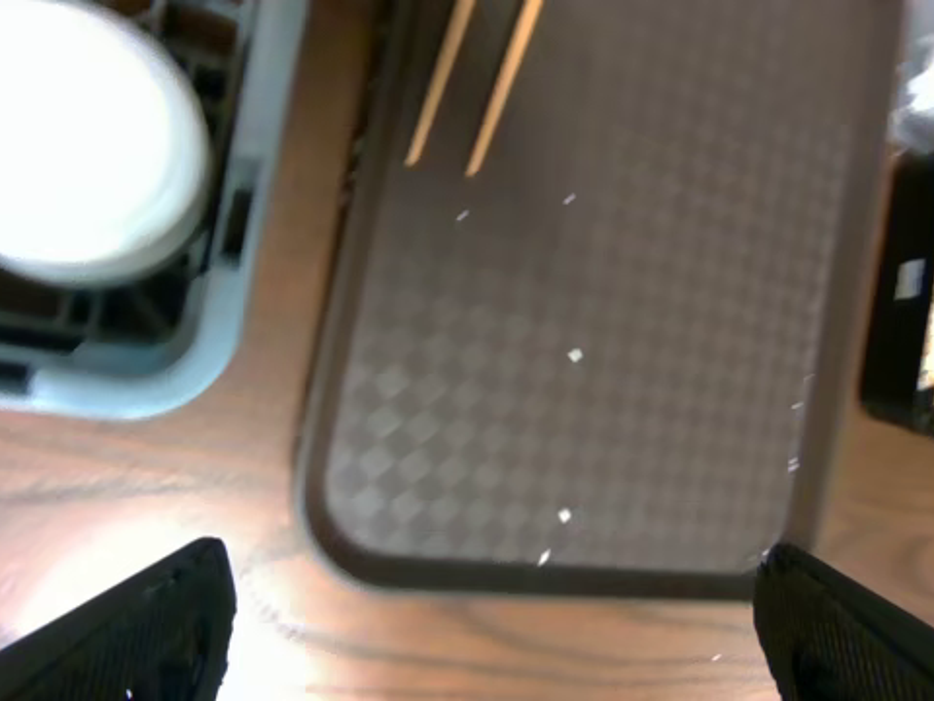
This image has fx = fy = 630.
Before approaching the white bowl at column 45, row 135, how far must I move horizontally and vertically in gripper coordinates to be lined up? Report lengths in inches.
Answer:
The gripper should go 3.8 inches left and 2.2 inches up.
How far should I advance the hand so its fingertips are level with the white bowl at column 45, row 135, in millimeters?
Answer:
About 69 millimeters, forward only.
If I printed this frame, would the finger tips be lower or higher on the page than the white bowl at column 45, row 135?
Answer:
In the frame, the finger tips appear lower than the white bowl at column 45, row 135.
